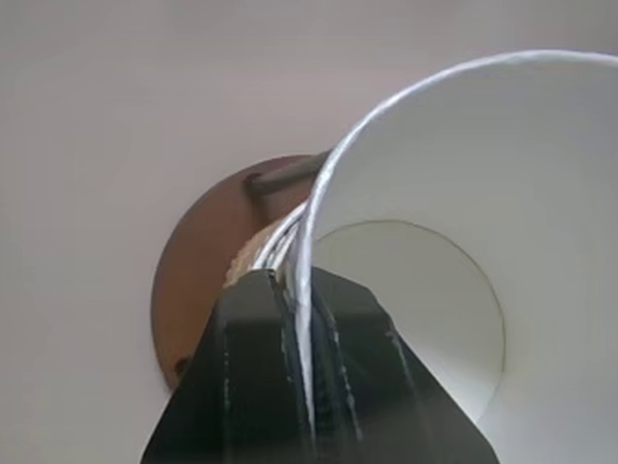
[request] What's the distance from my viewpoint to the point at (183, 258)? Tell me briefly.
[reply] Along the camera's viewing axis, the point at (183, 258) is 23.7 centimetres out.
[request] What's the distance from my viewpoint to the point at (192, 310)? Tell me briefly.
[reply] Along the camera's viewing axis, the point at (192, 310) is 23.6 centimetres out.
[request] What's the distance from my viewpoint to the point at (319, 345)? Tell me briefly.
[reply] Along the camera's viewing axis, the point at (319, 345) is 7.4 centimetres out.
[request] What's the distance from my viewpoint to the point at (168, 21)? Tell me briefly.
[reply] Along the camera's viewing axis, the point at (168, 21) is 24.1 centimetres out.
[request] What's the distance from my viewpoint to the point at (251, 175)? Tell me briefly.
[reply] Along the camera's viewing axis, the point at (251, 175) is 24.3 centimetres out.
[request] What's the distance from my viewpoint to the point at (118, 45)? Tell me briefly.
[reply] Along the camera's viewing axis, the point at (118, 45) is 23.6 centimetres out.
